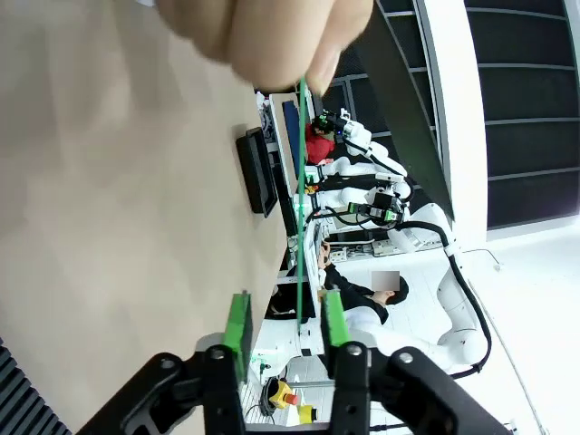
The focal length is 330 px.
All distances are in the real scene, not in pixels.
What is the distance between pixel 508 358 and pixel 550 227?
10.321 ft

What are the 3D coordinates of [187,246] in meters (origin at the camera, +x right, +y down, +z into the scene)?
(-0.132, 0.030, 0.410)

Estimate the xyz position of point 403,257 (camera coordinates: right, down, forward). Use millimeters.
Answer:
(1782, 552, 4898)

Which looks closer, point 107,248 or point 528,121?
point 107,248

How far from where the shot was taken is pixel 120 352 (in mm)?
252

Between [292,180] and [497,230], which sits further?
[497,230]

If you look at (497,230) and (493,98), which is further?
(497,230)

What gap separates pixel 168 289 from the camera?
0.349 m

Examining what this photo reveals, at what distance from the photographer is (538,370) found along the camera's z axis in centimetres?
230.5

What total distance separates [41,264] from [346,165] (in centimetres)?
257.5

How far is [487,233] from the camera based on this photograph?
4633 mm

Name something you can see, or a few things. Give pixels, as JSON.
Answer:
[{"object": "PCB", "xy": [301, 181]}]

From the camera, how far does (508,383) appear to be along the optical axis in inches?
91.03

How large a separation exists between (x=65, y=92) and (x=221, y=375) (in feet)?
0.849

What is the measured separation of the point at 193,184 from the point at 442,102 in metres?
4.413

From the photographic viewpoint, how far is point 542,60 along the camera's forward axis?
3.483 m

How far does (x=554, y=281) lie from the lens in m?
3.316

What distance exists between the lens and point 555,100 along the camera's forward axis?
367.8 cm
